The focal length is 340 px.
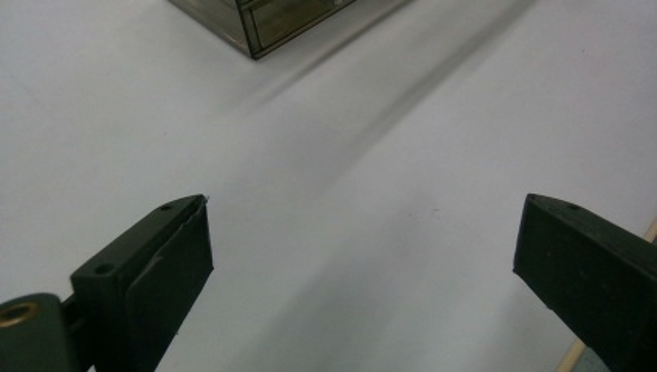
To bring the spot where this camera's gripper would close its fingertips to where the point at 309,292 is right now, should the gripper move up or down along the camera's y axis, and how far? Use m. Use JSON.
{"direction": "down", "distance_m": 0.039}

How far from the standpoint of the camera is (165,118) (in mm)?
205

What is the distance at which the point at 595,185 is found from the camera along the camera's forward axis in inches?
6.54

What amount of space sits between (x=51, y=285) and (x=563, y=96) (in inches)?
11.32

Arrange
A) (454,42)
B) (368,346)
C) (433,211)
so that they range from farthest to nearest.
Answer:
1. (454,42)
2. (433,211)
3. (368,346)

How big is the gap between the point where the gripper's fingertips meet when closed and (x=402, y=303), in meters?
0.06

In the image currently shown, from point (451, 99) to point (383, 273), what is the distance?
114mm

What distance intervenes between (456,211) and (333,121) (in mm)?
84

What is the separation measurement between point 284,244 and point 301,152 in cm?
5.4

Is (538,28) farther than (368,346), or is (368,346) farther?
(538,28)

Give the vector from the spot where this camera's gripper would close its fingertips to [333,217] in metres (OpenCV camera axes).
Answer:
(-0.007, 0.008, 0.051)

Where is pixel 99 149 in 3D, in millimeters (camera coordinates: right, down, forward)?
(-134, -21, 195)

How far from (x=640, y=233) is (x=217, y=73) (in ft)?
0.81

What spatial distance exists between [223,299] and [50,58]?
232 millimetres

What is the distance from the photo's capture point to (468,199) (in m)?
0.17

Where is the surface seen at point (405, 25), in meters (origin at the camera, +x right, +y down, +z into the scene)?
(0.054, -0.114, 0.238)

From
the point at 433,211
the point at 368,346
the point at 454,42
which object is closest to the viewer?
the point at 368,346

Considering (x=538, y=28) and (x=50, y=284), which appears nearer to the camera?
(x=50, y=284)

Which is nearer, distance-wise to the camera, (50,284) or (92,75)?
(50,284)

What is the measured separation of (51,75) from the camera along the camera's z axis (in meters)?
0.23

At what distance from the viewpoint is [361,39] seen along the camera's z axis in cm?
23.3

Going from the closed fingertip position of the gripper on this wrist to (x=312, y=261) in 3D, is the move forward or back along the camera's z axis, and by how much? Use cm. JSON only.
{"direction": "forward", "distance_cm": 4.1}

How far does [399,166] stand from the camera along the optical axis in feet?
0.58

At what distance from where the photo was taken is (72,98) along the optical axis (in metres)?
0.22

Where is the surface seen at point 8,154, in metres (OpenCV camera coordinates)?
(-0.189, -0.019, 0.197)

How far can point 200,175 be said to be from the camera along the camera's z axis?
0.596 feet

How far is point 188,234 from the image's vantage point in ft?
0.26
